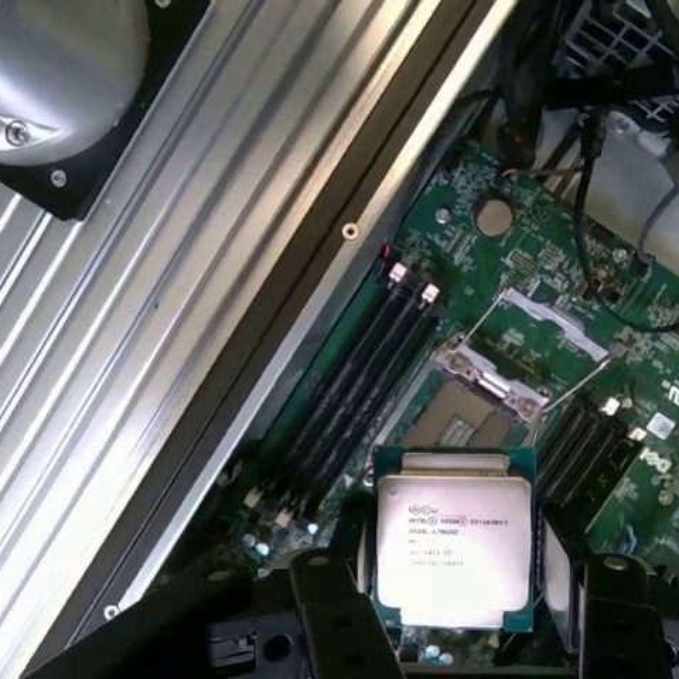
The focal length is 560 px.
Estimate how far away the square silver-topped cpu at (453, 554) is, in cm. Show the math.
Physical size: about 3.8 cm
Edge pixels: (451, 625), (456, 476)
Size in the image = sqrt((456 - 451)^2 + (625 - 476)^2) = 149 px
Distance from the camera = focal length * physical size / size in the image = 560 * 3.8 / 149 = 14.3 cm
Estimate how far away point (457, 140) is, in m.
0.303
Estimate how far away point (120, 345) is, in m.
0.343
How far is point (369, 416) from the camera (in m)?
0.314
